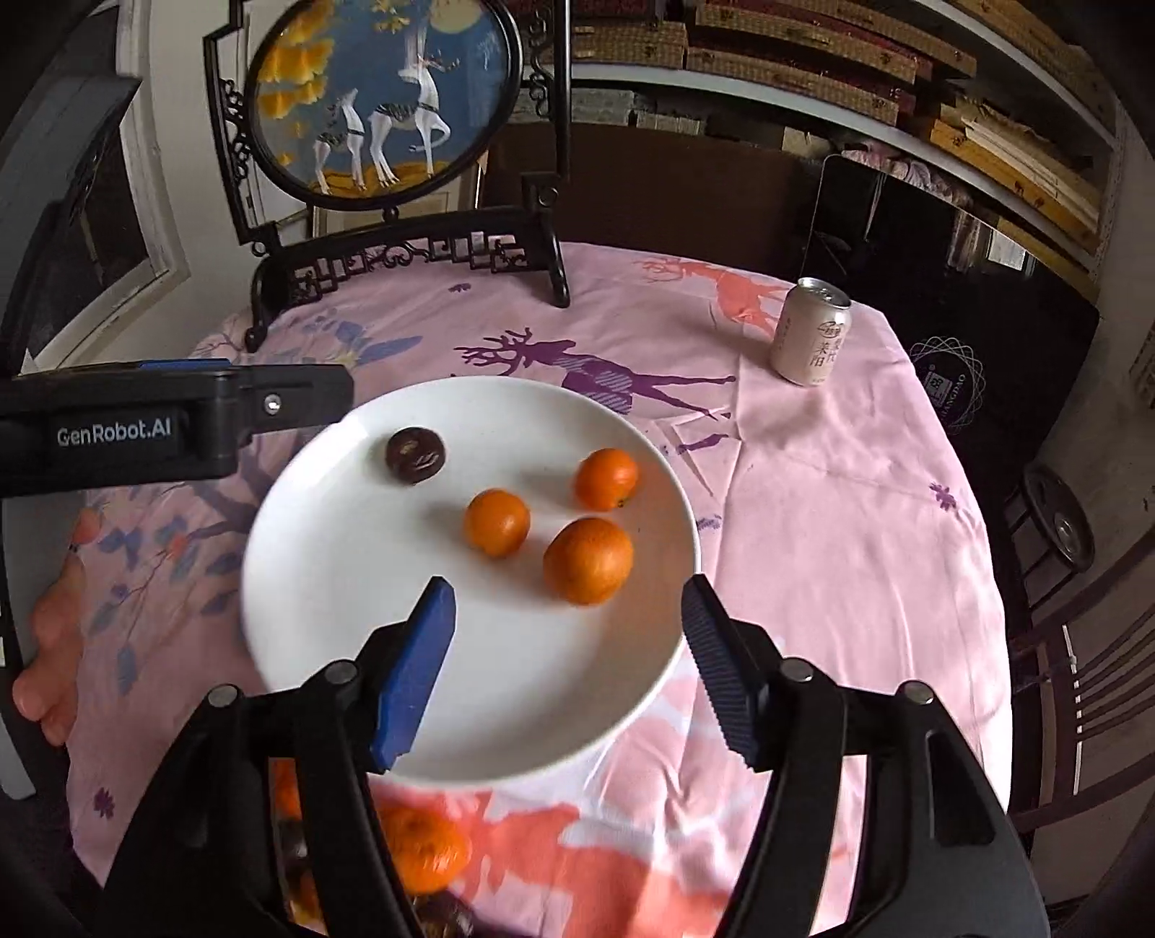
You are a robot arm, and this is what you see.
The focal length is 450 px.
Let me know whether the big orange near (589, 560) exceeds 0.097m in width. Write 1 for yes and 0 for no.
0
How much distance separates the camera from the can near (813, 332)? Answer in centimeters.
32.8cm
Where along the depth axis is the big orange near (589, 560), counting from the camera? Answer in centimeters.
20.5cm
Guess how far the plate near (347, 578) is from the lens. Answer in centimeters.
23.0cm
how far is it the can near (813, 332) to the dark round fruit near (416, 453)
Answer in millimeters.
328mm
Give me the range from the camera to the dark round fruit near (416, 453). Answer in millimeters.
267mm
